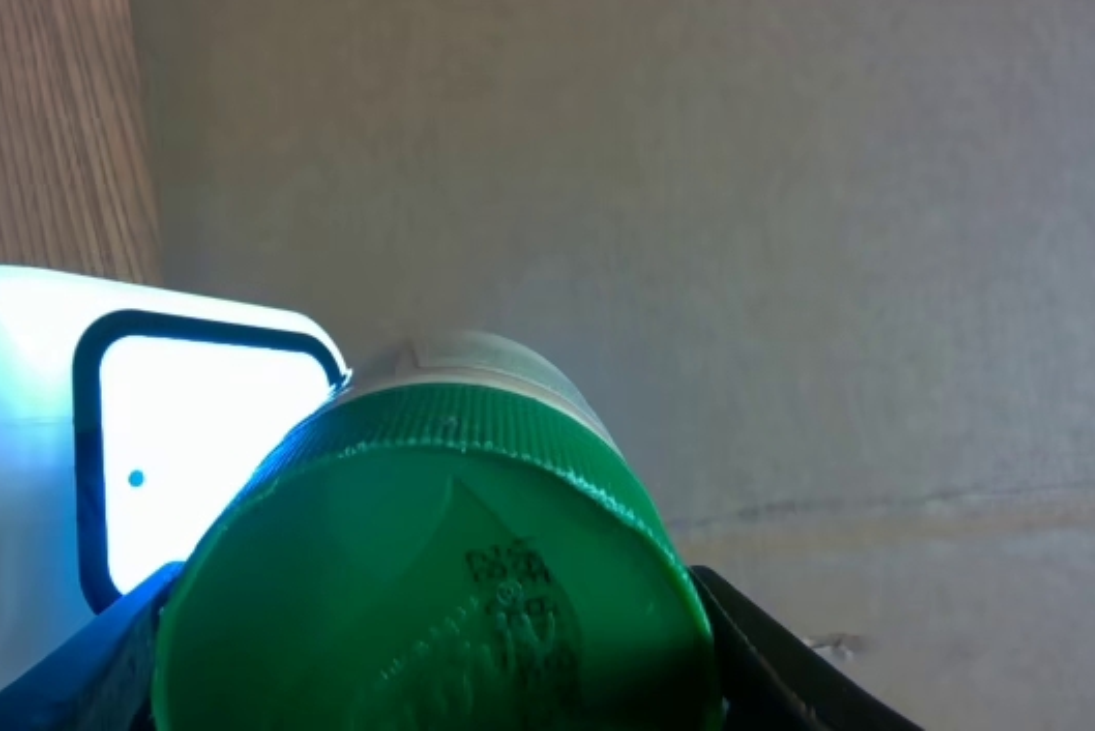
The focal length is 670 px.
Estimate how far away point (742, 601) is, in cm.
8.1
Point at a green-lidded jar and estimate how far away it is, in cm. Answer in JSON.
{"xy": [435, 585], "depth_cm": 7.1}
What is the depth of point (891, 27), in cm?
21.9
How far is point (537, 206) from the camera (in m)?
0.250
